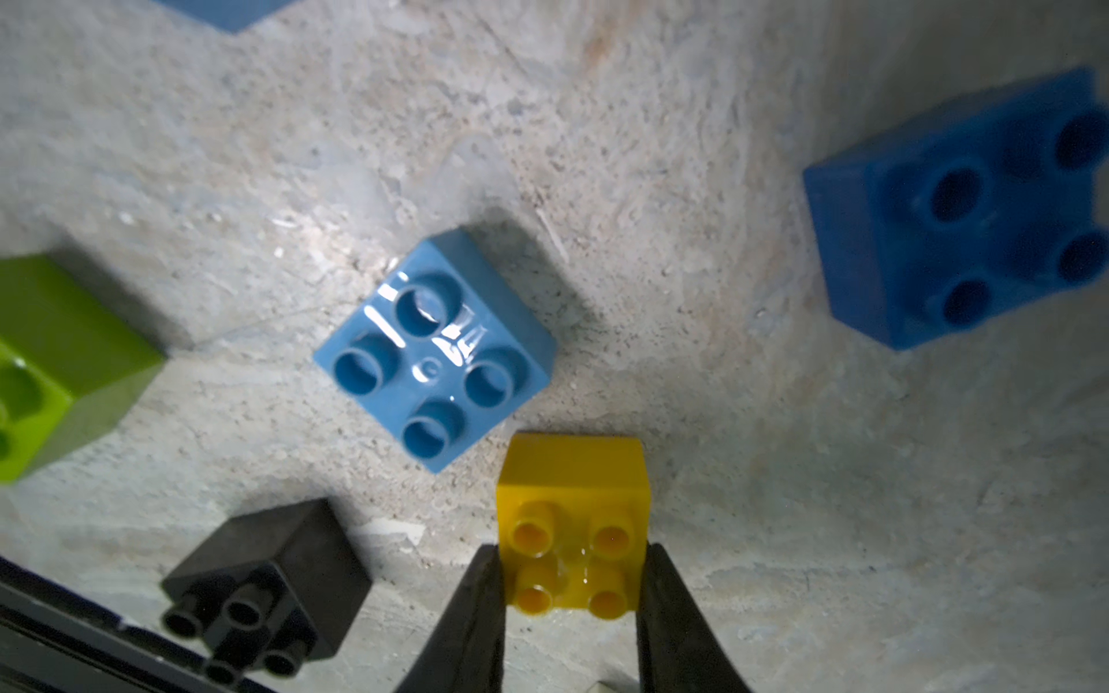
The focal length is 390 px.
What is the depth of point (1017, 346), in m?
0.091
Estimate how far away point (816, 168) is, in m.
0.073
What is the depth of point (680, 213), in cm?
8.0
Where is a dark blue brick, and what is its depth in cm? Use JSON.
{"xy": [960, 209], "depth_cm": 6.1}
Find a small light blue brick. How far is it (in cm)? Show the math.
Location: (435, 354)
Edge pixels: (380, 286), (504, 419)
Size in pixels = sqrt((504 - 380)**2 + (419 - 286)**2) = 182 px
Real size ~ 3.2 cm
Depth = focal length * real size / size in pixels = 390 * 3.2 / 182 = 6.9 cm
